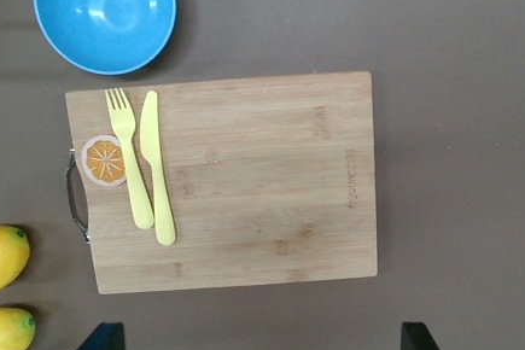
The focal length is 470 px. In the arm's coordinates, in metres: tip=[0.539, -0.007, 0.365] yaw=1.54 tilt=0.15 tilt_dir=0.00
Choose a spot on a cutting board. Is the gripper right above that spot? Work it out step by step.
Cutting board: pixel (269, 162)
Going straight down, the gripper lands at: (282, 136)
Gap right in the image ≈ -0.015 m
Gap up in the image ≈ -0.028 m
Image right, in the arm's axes = (cos(yaw), sin(yaw)) = (cos(1.54), sin(1.54)) = (0.031, 1.000)
Image up, in the arm's axes = (-sin(yaw), cos(yaw)) = (-1.000, 0.031)
Move = gap right × image right + gap up × image up = -0.015 × (0.031, 1.000) + (-0.028) × (-1.000, 0.031) = (0.028, -0.016) m
Target = tip + move = (0.539, -0.007) + (0.028, -0.016) = (0.567, -0.023) m
Length of the move = √(0.028² + (-0.016)²) = 0.032 m
Lined up (within 0.02 m)? 0.032 ≥ 0.02, so no
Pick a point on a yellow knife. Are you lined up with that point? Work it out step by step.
Yellow knife: pixel (149, 121)
Going straight down, the gripper lands at: (282, 136)
Gap right in the image ≈ -0.143 m
Gap up in the image ≈ 0.020 m
Image right, in the arm's axes = (cos(yaw), sin(yaw)) = (cos(1.54), sin(1.54)) = (0.031, 1.000)
Image up, in the arm's axes = (-sin(yaw), cos(yaw)) = (-1.000, 0.031)
Move = gap right × image right + gap up × image up = -0.143 × (0.031, 1.000) + 0.020 × (-1.000, 0.031) = (-0.024, -0.142) m
Target = tip + move = (0.539, -0.007) + (-0.024, -0.142) = (0.515, -0.149) m
Length of the move = √((-0.024)² + (-0.142)²) = 0.144 m
Lined up (within 0.02 m)? 0.144 ≥ 0.02, so no
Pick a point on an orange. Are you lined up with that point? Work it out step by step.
Orange: pixel (100, 153)
Going straight down, the gripper lands at: (282, 136)
Gap right in the image ≈ -0.198 m
Gap up in the image ≈ -0.015 m
Image right, in the arm's axes = (cos(yaw), sin(yaw)) = (cos(1.54), sin(1.54)) = (0.031, 1.000)
Image up, in the arm's axes = (-sin(yaw), cos(yaw)) = (-1.000, 0.031)
Move = gap right × image right + gap up × image up = -0.198 × (0.031, 1.000) + (-0.015) × (-1.000, 0.031) = (0.009, -0.198) m
Target = tip + move = (0.539, -0.007) + (0.009, -0.198) = (0.548, -0.205) m
Length of the move = √(0.009² + (-0.198)²) = 0.198 m
Lined up (within 0.02 m)? 0.198 ≥ 0.02, so no
